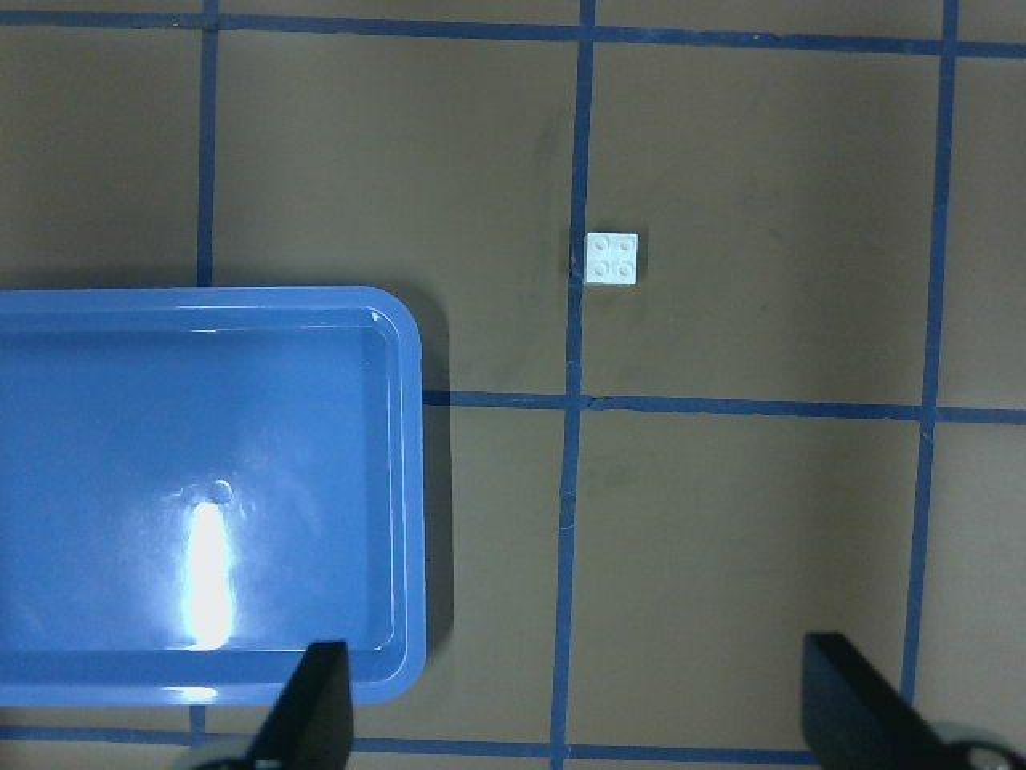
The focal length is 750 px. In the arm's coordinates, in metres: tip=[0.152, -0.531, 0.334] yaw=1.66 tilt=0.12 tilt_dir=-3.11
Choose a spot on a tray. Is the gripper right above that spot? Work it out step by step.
Tray: pixel (194, 483)
Spot straight below the gripper: (533, 474)
Gap right in the picture ~ -0.227 m
Gap up in the picture ~ -0.001 m
Picture right, in the arm's axes = (cos(yaw), sin(yaw)) = (cos(1.66), sin(1.66)) = (-0.089, 0.996)
Picture up, in the arm's axes = (-sin(yaw), cos(yaw)) = (-0.996, -0.089)
Move = gap right * picture right + gap up * picture up = -0.227 * (-0.089, 0.996) + (-0.001) * (-0.996, -0.089) = (0.021, -0.226) m
Goal = tip + move = (0.152, -0.531) + (0.021, -0.226) = (0.173, -0.757) m
Distance to move = sqrt(0.021**2 + (-0.226)**2) = 0.227 m
Lined up (within 0.02 m)? 0.227 >= 0.02, so no
